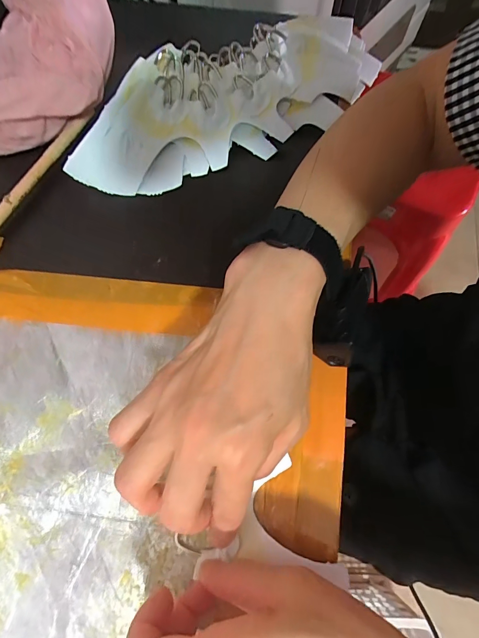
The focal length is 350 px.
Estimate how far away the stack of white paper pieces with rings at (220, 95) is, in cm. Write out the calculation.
Edges: (63, 165), (380, 62)
Real span ≈ 28.7 cm
Span in the image = √((380 − 63)² + (165 − 62)²) = 333 px
Distance from the camera = focal length × real span / span in the image = 350 × 28.7 / 333 = 30.2 cm
